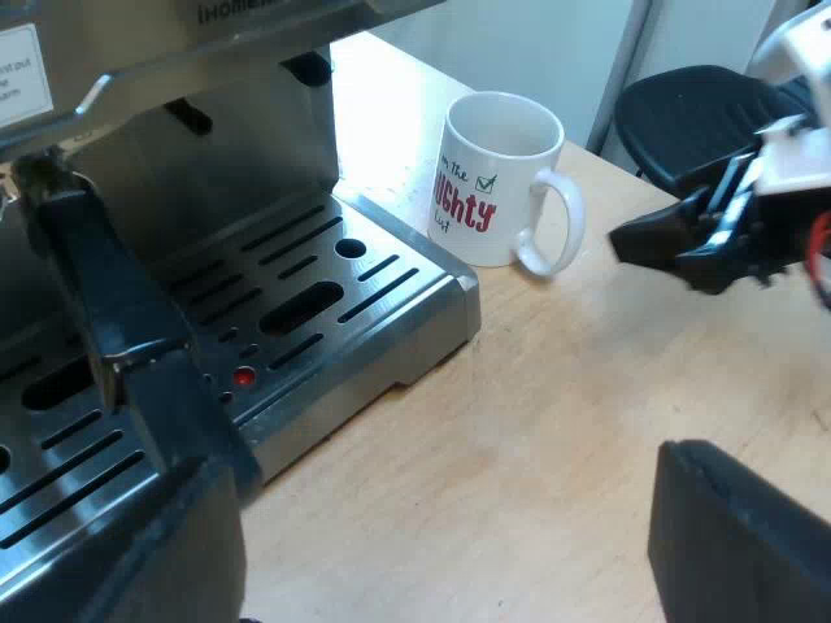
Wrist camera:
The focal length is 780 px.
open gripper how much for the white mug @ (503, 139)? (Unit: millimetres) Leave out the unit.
97
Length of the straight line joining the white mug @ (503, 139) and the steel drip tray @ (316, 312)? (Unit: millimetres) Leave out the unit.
218
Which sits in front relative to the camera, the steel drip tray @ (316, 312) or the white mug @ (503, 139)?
steel drip tray
